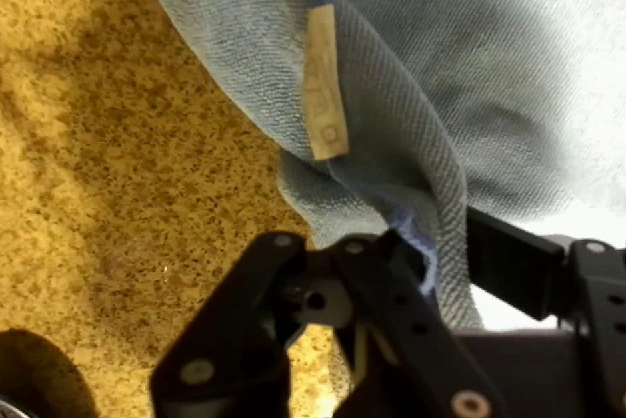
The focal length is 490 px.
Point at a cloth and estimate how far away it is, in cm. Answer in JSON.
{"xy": [558, 61], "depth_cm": 23.1}
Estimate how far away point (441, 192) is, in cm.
14.5
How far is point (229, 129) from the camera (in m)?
0.26
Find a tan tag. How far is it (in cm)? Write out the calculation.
Pixel: (321, 89)
Edge pixels: (312, 9), (329, 157)
Size in the image = √((329 - 312)² + (157 - 9)²) = 149 px
Real size ≈ 4.8 cm
Distance from the camera = focal length × real size / size in the image = 490 × 4.8 / 149 = 15.8 cm
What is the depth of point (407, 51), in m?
0.23
